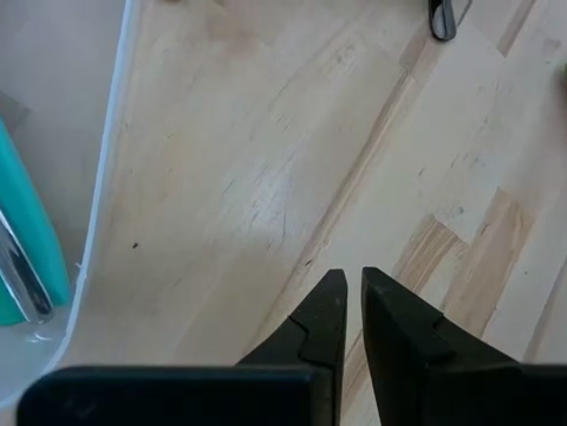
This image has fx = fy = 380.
is the spot at <2, 238> closer than 28 centimetres to the camera
Return a boolean. -> True
How far into the scene is the spot at <78, 252>, counting from the camera, in centimetres? -> 18.1
Say the depth of the spot at <238, 53>. I need it in centimetres. -> 20.2
Order the spot at <141, 223> and the spot at <427, 56> by distance to the camera: which is closest? -> spot at <141, 223>
What distance is the spot at <73, 184> from the camera at, in centimetres? -> 18.0
I'm wondering how far the spot at <78, 252> is from the spot at <427, 56>. I need it in centimetres. -> 22.5
what is distance between the spot at <73, 184> and the spot at <372, 197>
I need it in centimetres. -> 15.4
Say the depth of the spot at <372, 197>. I need it in centimetres. -> 22.5
